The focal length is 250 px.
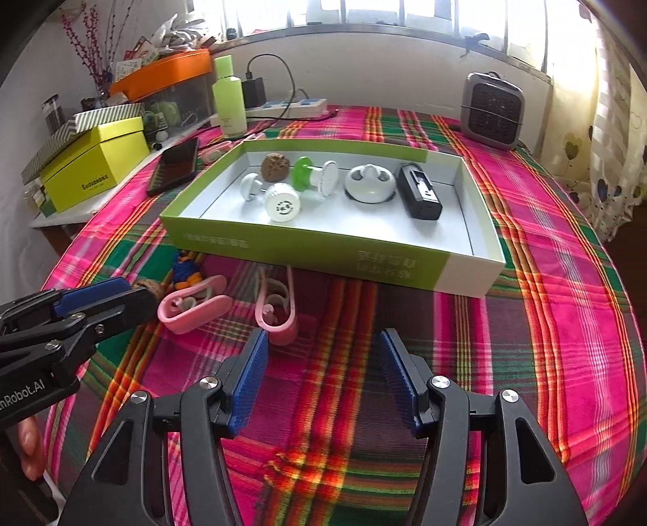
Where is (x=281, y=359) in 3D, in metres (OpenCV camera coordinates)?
(-0.022, 0.047, 0.126)

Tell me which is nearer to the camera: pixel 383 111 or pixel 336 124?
pixel 336 124

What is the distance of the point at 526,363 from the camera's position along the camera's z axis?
0.347 ft

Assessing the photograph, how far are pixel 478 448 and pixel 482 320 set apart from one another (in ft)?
0.258

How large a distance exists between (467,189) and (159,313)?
0.253m

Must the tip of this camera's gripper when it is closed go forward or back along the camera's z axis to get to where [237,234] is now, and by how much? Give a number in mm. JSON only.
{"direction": "forward", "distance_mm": 22}

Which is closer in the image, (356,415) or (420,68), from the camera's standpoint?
(356,415)

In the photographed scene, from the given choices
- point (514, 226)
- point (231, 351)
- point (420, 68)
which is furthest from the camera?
point (420, 68)

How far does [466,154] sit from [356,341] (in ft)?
1.067

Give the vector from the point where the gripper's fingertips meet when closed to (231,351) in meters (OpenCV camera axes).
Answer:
(-0.052, 0.009, 0.000)

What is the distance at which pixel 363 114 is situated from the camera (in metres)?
0.413

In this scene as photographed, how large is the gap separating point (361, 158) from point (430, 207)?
9.6cm

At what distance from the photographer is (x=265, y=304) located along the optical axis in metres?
0.132

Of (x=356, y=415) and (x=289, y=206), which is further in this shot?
(x=289, y=206)

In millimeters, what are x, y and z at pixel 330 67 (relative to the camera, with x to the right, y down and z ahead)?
(23, -506, 463)

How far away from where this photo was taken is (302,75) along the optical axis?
0.487 metres

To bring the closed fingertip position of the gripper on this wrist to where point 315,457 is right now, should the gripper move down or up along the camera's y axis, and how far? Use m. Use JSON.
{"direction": "down", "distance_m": 0.050}

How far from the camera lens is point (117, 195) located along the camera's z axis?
291 mm

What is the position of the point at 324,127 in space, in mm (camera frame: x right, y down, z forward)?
(4, -232, 354)

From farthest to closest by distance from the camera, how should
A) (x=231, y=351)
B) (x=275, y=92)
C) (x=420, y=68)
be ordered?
(x=275, y=92) → (x=420, y=68) → (x=231, y=351)

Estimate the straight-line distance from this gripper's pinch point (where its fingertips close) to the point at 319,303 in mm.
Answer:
26

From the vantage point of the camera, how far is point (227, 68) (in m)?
0.279

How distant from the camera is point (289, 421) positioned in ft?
0.342

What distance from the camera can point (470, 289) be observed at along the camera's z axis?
136mm

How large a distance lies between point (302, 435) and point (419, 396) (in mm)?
64

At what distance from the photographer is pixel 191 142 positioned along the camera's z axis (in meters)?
0.344

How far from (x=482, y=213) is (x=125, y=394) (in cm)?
27.5
